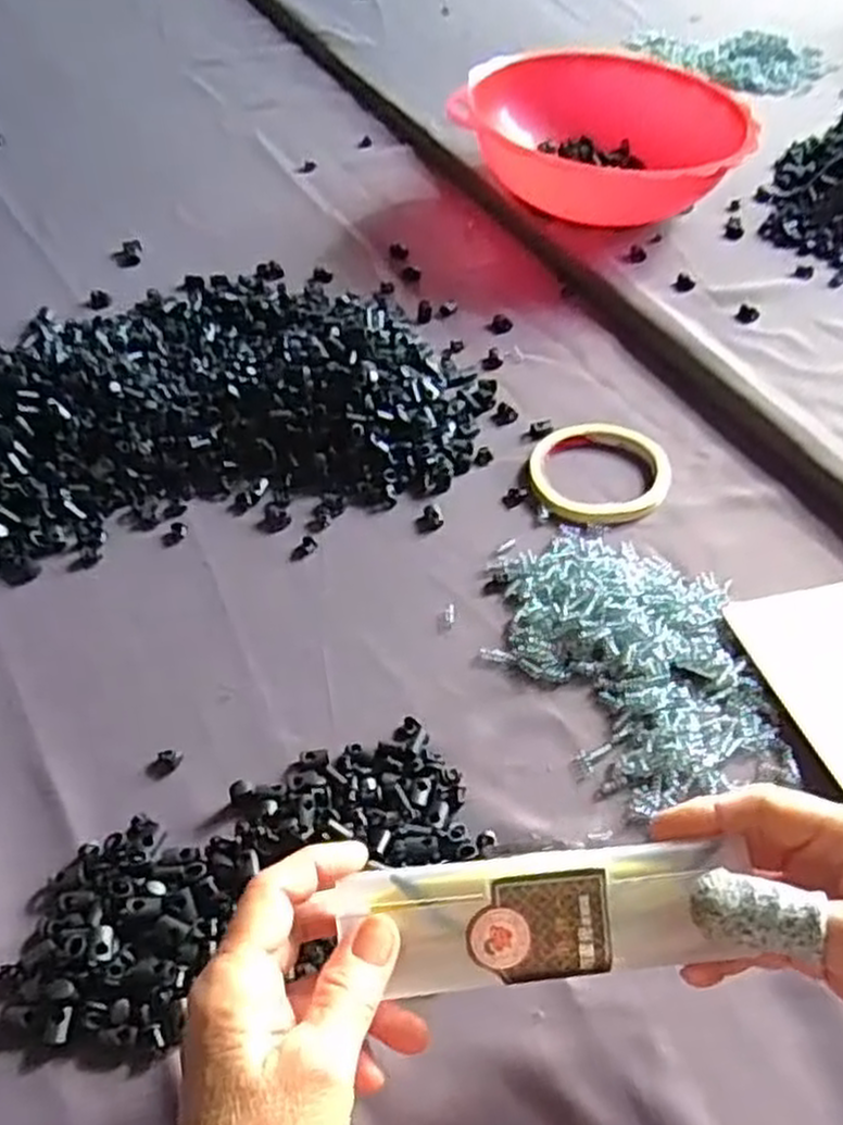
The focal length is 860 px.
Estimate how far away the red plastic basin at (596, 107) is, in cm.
78.7
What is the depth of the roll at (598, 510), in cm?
56.9
